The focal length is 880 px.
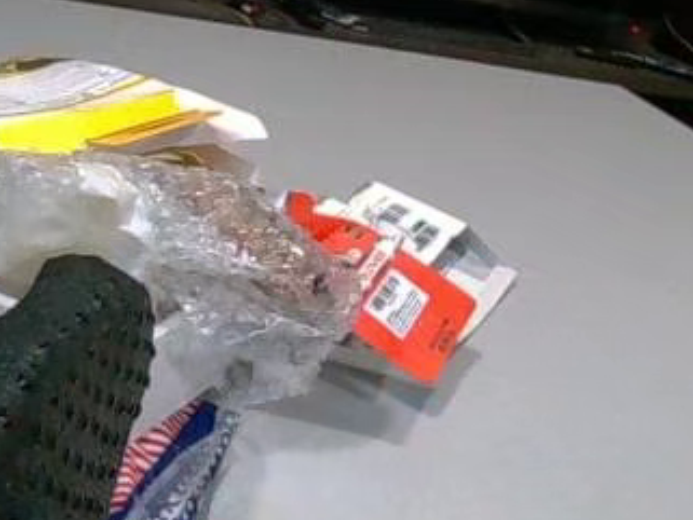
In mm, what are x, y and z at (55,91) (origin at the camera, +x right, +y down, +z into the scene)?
(-114, -66, 345)

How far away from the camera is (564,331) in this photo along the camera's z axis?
1.378 ft

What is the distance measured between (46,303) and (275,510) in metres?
0.21

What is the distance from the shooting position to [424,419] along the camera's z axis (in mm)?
339

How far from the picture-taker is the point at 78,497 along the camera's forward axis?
0.08 m

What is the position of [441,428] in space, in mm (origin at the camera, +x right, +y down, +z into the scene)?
(37, 65, 337)

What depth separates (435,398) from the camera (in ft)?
1.16

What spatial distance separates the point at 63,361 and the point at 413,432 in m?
0.26

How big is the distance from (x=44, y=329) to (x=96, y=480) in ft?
0.06

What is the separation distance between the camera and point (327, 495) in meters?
0.29

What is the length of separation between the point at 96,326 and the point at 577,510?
0.857ft

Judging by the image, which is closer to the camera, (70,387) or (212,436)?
(70,387)

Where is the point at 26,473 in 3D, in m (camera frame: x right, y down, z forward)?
(-0.025, 0.017, 0.070)

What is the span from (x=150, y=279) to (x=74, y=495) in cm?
16.5

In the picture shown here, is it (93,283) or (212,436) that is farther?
(212,436)

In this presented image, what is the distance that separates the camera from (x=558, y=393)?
0.37 meters

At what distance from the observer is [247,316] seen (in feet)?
0.82

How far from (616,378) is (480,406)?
79 mm

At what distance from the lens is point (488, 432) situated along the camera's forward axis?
340mm

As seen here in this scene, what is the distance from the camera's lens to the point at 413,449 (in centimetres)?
32.2
